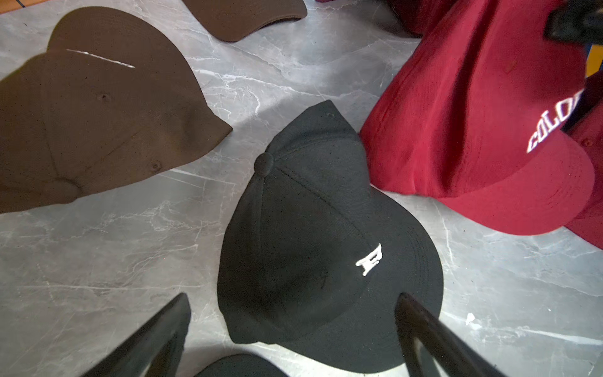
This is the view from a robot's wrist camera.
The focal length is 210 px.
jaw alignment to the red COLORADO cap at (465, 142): 129 millimetres right, then 43 millimetres up
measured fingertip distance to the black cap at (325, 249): 45 millimetres
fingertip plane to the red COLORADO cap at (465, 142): 93 millimetres
